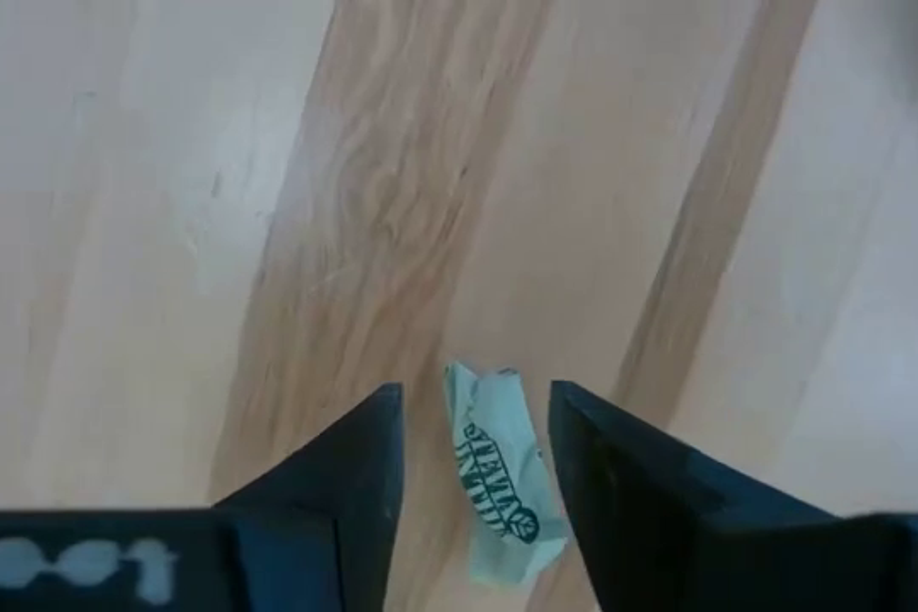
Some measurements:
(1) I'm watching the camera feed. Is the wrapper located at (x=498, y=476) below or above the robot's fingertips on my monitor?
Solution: below
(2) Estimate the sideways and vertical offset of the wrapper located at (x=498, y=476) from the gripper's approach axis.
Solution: 0.2 inches to the right / 1.0 inches down
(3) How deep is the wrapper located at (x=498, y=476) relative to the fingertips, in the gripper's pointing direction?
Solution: around 0.4 inches
